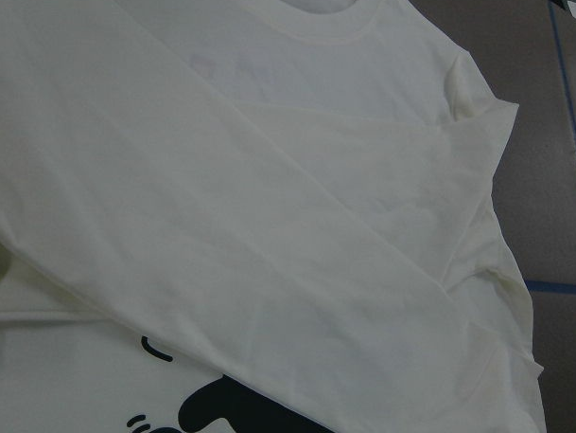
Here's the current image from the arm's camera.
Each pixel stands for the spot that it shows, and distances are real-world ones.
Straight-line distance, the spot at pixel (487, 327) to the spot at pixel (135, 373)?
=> Approx. 28.3 centimeters
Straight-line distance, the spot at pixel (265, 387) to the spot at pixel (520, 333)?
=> Approx. 25.8 centimeters
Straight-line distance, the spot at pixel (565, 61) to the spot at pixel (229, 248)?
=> Approx. 56.6 centimeters
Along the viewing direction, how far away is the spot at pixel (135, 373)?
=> Approx. 21.7 centimeters
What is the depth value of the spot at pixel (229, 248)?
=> Approx. 26.0 centimeters
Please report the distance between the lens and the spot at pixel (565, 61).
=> Approx. 58.7 centimeters
